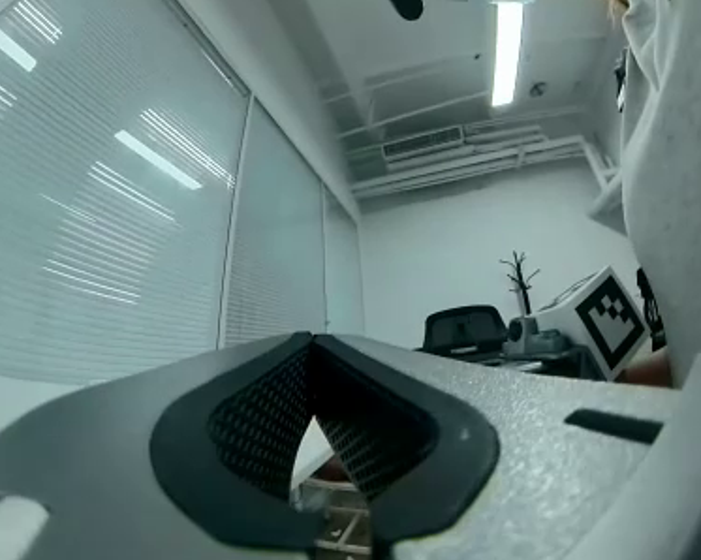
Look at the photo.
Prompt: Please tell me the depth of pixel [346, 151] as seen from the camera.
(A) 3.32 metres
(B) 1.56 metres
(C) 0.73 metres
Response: (A)

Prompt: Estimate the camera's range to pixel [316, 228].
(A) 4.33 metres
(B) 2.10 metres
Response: (B)

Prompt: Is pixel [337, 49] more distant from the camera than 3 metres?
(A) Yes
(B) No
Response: (B)

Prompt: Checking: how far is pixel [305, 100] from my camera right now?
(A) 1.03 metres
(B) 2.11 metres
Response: (B)

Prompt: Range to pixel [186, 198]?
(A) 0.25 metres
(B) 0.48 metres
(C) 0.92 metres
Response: (C)

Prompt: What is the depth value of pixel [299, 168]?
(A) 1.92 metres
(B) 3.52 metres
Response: (A)

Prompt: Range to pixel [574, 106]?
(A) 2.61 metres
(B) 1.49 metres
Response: (A)

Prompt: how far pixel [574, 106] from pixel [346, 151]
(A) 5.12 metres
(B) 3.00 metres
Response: (B)

